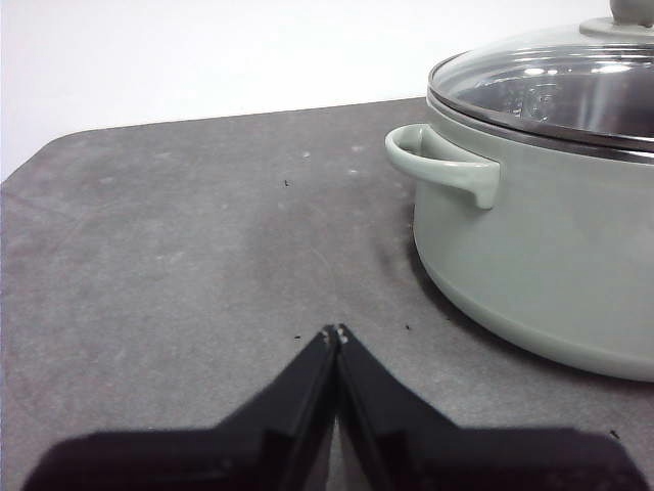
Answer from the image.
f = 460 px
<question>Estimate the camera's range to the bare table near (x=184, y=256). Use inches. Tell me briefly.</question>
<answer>15.5 inches from the camera.</answer>
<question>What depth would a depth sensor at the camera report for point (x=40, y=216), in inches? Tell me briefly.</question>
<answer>Approximately 18.7 inches.</answer>
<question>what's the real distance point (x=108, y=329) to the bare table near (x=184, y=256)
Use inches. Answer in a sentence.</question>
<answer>I get 3.7 inches.</answer>
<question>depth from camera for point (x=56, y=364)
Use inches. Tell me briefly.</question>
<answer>About 11.6 inches from the camera.</answer>
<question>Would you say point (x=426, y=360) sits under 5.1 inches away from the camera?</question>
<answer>No.</answer>
